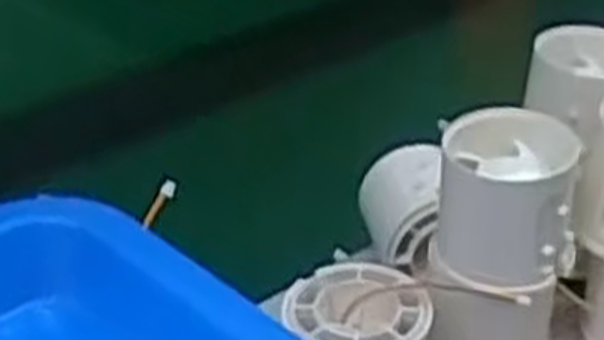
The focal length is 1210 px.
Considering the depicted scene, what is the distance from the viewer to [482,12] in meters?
1.02

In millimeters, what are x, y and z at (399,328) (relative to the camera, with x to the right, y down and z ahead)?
(36, 58, 440)

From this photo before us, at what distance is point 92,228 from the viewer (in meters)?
0.42

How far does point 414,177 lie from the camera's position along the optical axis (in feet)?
1.71

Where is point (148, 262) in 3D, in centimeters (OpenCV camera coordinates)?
(-5.1, 3.1, 40.8)

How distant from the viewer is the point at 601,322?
48.2cm

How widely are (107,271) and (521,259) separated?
0.511 ft

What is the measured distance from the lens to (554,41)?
0.52 metres

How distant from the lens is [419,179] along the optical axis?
517 millimetres

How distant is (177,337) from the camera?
0.39 metres

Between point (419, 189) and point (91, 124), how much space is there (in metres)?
0.56

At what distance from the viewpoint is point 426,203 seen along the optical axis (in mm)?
501

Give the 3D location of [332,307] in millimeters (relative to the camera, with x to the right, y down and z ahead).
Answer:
(12, 52, 455)

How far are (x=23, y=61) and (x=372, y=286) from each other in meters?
0.60

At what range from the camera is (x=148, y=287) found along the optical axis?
39.9 centimetres

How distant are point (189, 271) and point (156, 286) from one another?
0.01 m
